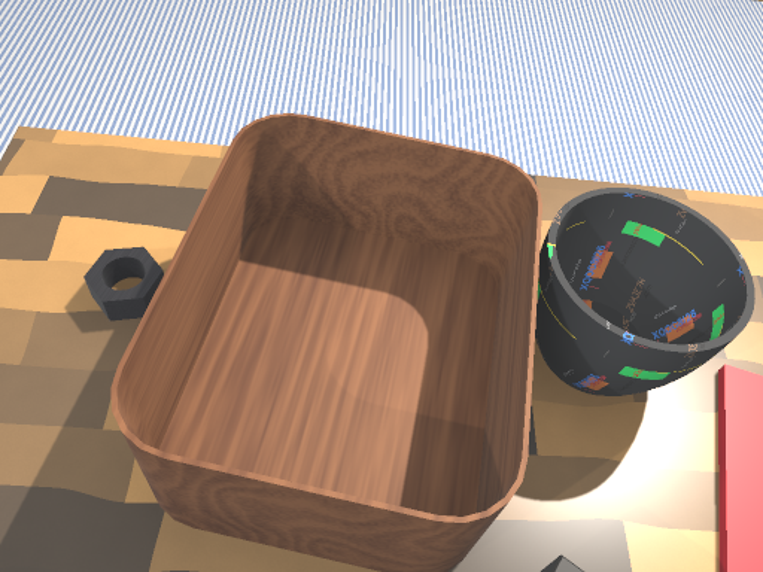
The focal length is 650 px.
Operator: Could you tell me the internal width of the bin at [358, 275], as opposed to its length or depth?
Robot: ~14 cm
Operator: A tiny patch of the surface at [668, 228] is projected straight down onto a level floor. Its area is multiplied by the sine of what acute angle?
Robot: ~3 degrees
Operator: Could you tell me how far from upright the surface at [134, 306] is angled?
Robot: ~2 degrees
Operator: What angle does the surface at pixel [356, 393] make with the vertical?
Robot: ~90 degrees
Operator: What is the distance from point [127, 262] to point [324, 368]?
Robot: ~11 cm
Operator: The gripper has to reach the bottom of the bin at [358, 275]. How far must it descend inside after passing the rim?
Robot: ~7 cm
